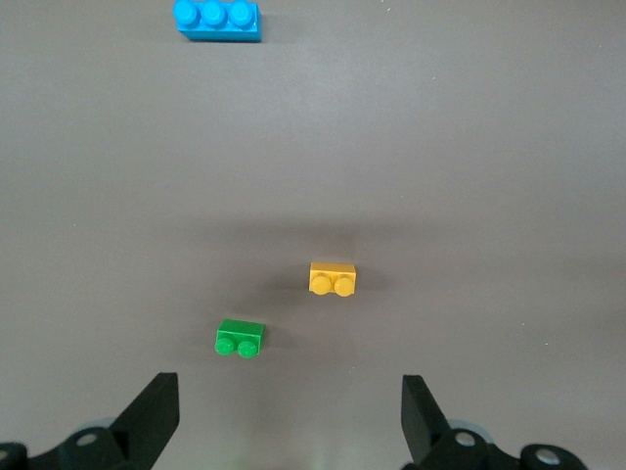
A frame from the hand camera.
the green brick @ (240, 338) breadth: 6.4 cm
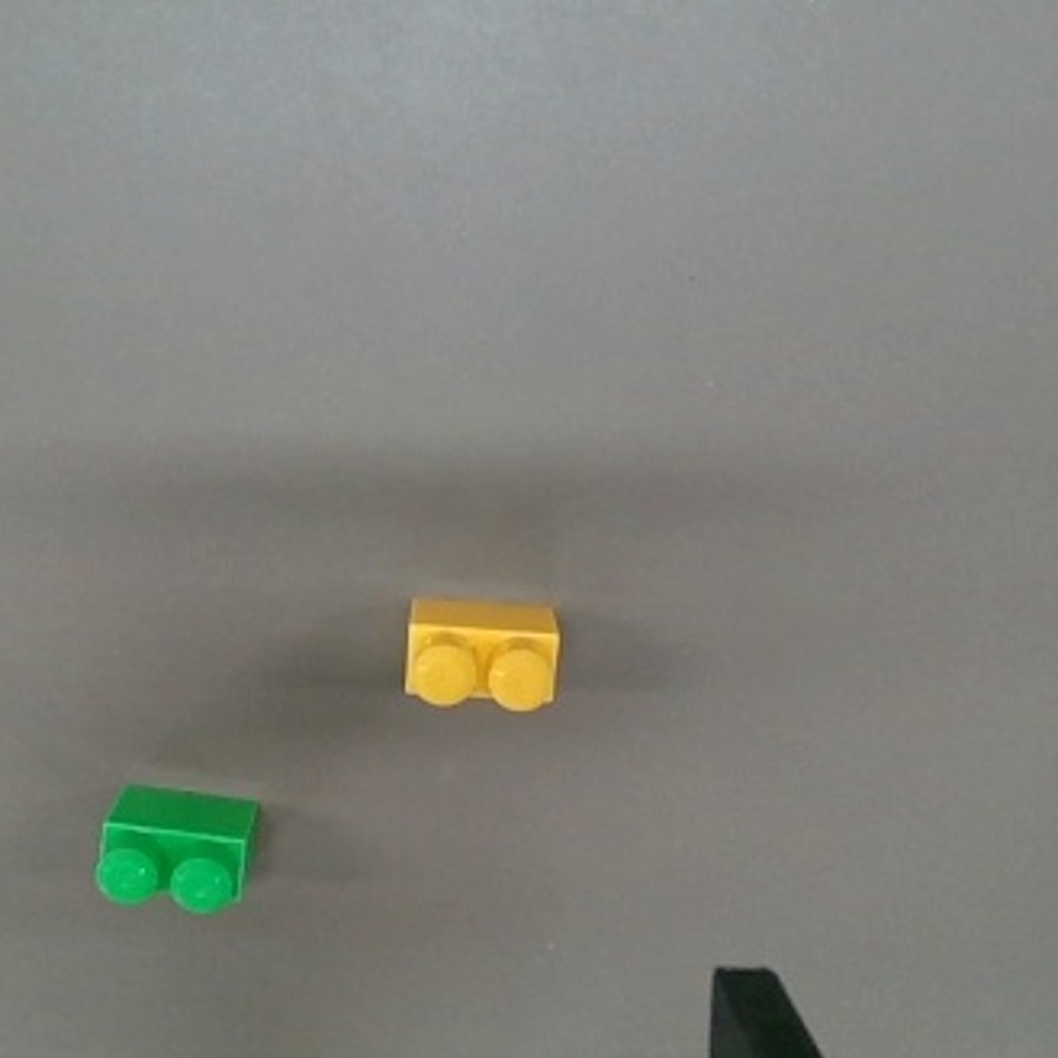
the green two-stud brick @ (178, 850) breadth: 6.5 cm
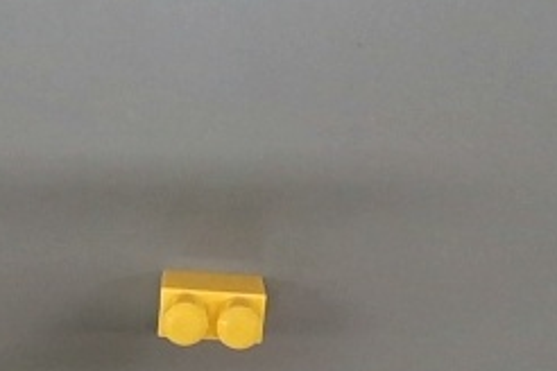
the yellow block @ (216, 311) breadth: 4.2 cm
